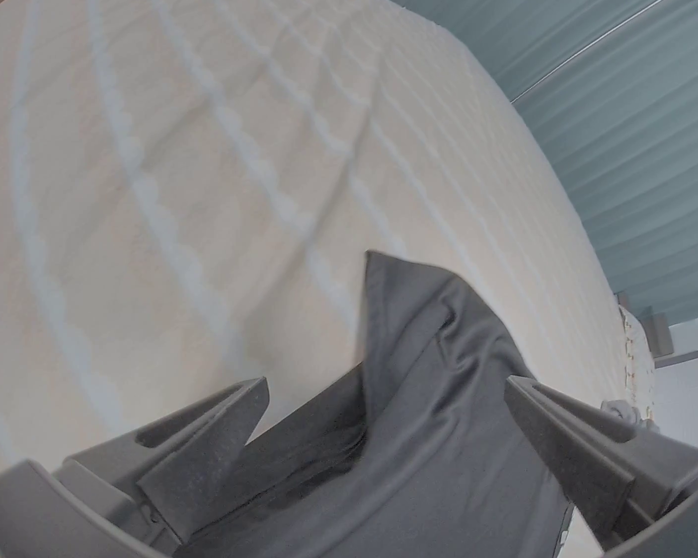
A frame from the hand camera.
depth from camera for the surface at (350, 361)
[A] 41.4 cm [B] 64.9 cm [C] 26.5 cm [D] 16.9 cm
D
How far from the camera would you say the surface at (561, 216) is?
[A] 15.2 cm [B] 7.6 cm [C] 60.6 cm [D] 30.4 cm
C
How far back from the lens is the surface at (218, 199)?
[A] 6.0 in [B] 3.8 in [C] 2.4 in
A
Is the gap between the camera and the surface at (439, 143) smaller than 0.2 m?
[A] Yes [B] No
B
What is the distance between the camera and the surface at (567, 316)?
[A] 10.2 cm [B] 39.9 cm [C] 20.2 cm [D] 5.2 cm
B
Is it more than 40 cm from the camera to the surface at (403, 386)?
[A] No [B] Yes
A
